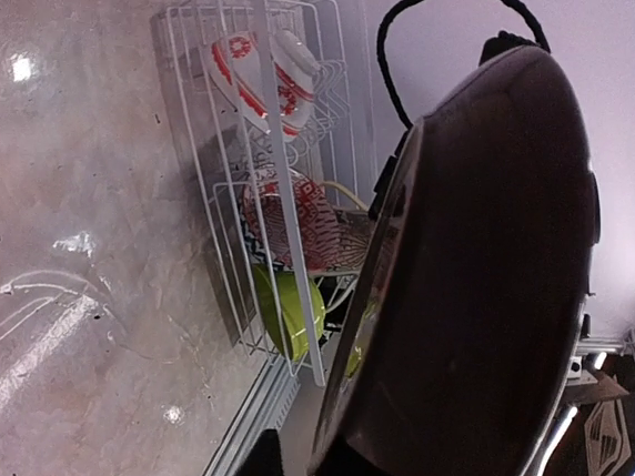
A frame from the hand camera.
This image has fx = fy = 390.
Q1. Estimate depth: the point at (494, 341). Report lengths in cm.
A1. approximately 7.5 cm

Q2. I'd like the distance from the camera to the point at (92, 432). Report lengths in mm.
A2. approximately 236 mm

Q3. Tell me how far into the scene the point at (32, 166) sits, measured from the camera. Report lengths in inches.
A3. approximately 7.7 in

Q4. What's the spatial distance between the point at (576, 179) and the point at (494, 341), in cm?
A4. approximately 4.0 cm

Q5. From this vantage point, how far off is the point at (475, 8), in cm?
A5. approximately 52.8 cm

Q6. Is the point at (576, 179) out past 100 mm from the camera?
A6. no

